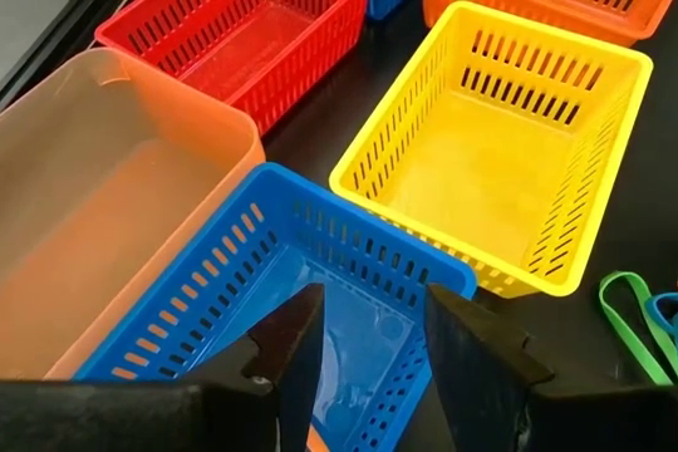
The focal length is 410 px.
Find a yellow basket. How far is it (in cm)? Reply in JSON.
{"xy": [480, 162], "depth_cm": 25.1}
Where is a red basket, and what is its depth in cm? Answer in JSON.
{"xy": [249, 49], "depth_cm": 30.9}
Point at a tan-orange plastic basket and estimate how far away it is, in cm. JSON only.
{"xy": [80, 187], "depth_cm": 25.2}
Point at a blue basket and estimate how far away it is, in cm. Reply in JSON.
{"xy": [288, 237], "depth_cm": 22.8}
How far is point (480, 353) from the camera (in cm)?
7.2
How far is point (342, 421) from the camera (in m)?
0.191
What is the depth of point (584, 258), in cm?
16.3
